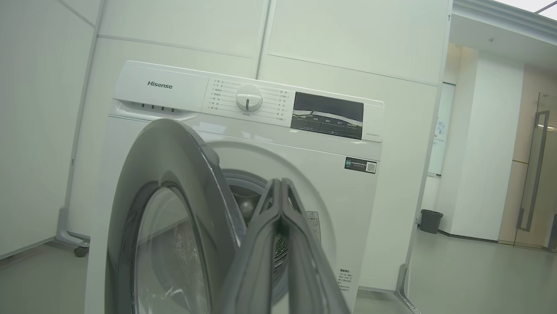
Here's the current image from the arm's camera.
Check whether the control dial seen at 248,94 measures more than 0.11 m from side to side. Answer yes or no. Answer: No.
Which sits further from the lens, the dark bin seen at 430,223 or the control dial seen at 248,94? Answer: That's the dark bin.
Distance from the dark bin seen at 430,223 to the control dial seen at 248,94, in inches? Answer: About 141.7 in, straight-line.
